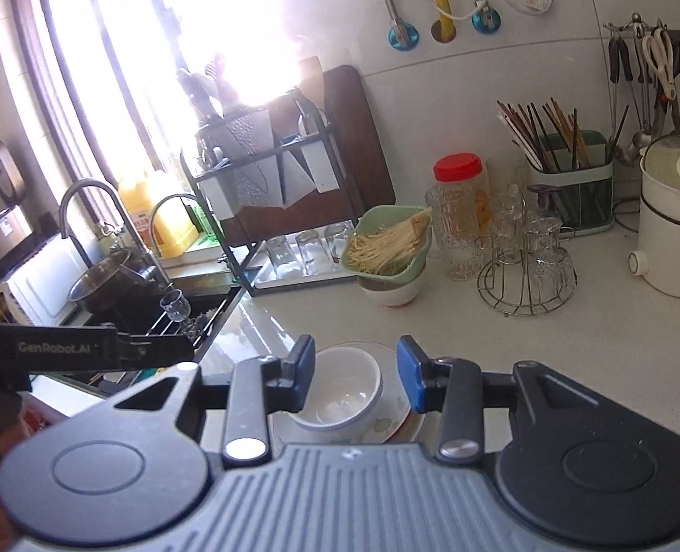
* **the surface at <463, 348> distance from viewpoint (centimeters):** 49.4
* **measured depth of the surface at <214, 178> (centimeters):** 64.2
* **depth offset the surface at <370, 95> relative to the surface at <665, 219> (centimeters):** 29.6
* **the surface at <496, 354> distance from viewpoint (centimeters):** 46.3
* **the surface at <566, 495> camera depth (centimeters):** 4.0
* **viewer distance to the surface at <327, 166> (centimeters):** 59.0
